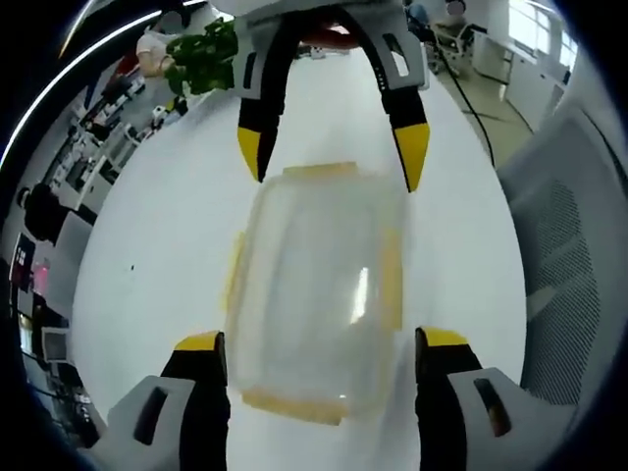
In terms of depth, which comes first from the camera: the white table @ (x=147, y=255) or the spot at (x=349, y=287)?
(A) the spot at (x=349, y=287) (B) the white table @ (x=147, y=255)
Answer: A
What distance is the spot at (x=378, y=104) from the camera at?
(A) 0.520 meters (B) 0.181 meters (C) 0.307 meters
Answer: C
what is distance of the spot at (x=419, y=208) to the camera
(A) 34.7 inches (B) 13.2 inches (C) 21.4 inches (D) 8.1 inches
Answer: D
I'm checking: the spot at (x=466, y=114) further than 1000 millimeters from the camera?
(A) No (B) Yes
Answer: B
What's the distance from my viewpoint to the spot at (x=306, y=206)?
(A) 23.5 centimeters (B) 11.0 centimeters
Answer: A
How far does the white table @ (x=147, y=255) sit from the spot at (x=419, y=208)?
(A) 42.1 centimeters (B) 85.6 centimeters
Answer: A
